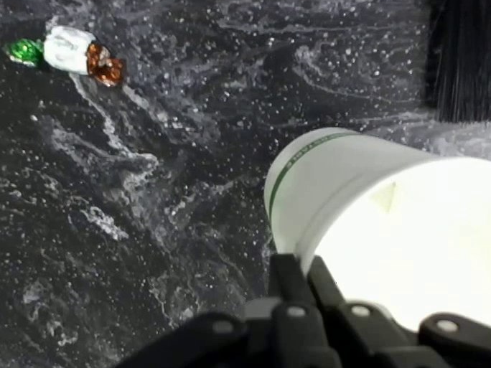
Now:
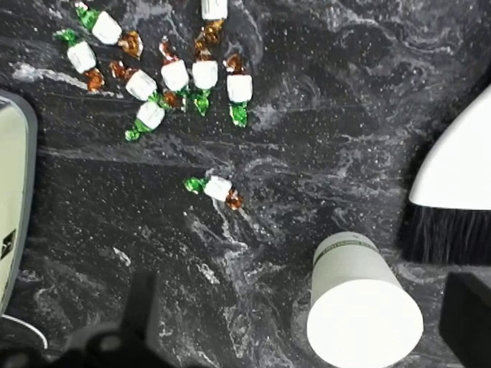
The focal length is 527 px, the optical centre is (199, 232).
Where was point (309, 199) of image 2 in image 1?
[243, 41]
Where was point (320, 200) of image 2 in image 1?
[265, 38]
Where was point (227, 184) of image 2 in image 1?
[83, 37]
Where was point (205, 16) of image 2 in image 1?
out of view
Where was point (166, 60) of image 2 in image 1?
out of view
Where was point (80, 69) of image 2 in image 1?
out of view
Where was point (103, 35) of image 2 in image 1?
out of view
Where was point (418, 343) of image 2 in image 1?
out of view
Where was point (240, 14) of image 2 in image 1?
out of view
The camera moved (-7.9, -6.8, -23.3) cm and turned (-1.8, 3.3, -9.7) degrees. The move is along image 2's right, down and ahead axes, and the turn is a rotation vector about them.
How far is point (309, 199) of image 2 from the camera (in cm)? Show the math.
Match in image 1: (243, 41)
Lens distortion: small
Corrected for the turn = (243, 41) rotated by (1.8, -3.3, 9.7) degrees = (246, 31)
Shift in y = 31 - 199 = -168 px
Pixels from centre = 31 - 232 = -201 px
Depth = (focal length × move down - pixels from centre × move ahead) / shift = (527 × (-6.8) - (-201) × (-23.3)) / (-168) = (-3583.6 - 4683.3) / (-168) = -8266.9 / (-168) = 49.2 cm
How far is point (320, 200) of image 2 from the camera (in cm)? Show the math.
Match in image 1: (265, 38)
Lens distortion: small
Corrected for the turn = (265, 38) rotated by (1.8, -3.3, 9.7) degrees = (268, 32)
Shift in y = 32 - 200 = -168 px
Pixels from centre = 32 - 232 = -200 px
Depth = (focal length × move down - pixels from centre × move ahead) / shift = (527 × (-6.8) - (-200) × (-23.3)) / (-168) = (-3583.6 - 4660) / (-168) = -8243.6 / (-168) = 49.1 cm
